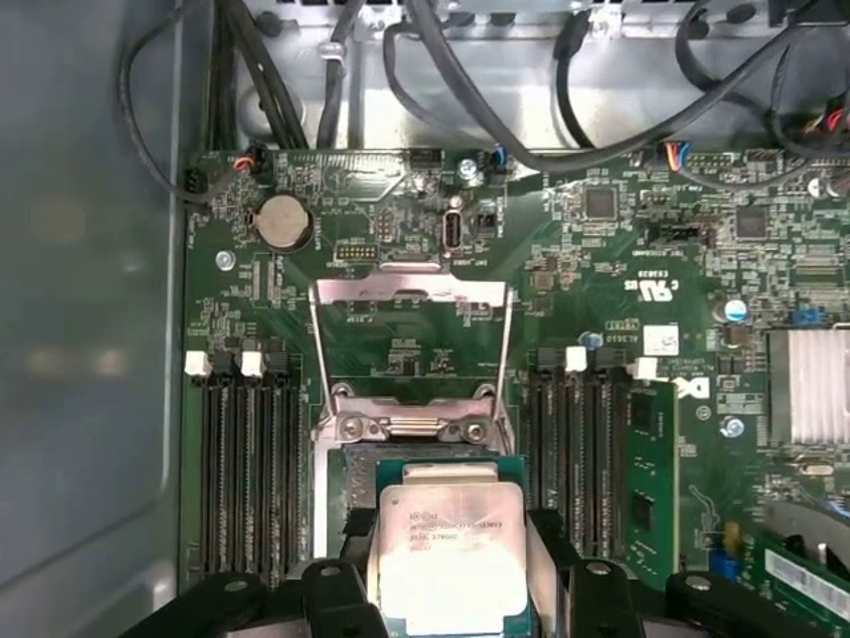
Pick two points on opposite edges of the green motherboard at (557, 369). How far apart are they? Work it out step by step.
Physical span ≈ 21.7 cm
Endpoints: (188, 368), (780, 370)
Span in the image = sqrt((780 - 188)^2 + (370 - 368)^2) = 592 px
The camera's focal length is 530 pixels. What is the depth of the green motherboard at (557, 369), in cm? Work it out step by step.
Distance = focal length * physical span / span in the image = 530 * 21.7 / 592 = 19.4 cm
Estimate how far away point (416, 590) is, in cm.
15.4
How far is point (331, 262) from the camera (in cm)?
20.5
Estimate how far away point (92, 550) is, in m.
0.15
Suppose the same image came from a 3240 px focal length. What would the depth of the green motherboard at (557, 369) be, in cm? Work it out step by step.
Distance = focal length * physical span / span in the image = 3240 * 21.7 / 592 = 118.8 cm
